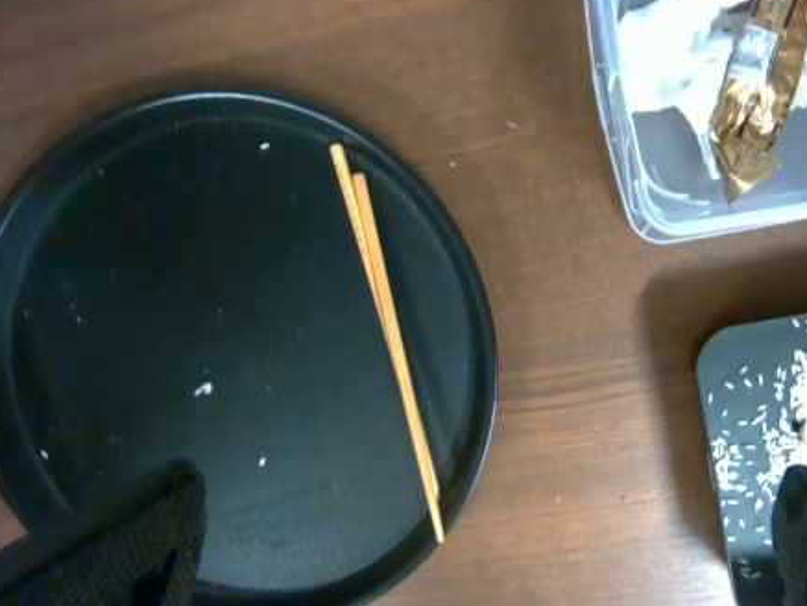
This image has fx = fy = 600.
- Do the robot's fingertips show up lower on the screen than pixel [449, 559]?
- No.
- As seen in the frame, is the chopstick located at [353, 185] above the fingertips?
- Yes.
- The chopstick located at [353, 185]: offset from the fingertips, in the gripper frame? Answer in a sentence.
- The gripper should go 3.5 inches to the left, 1.5 inches down and 12.0 inches forward.
